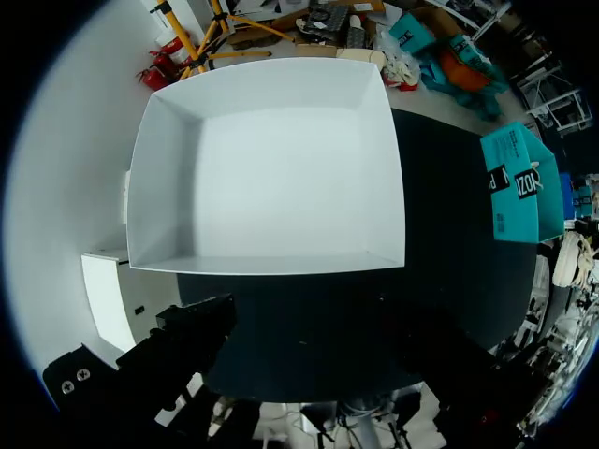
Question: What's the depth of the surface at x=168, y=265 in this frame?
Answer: Roughly 0.243 meters

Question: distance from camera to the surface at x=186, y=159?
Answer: Roughly 0.343 meters

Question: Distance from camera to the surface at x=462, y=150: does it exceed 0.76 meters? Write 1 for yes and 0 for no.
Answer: 0

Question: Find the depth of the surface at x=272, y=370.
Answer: Roughly 0.347 meters

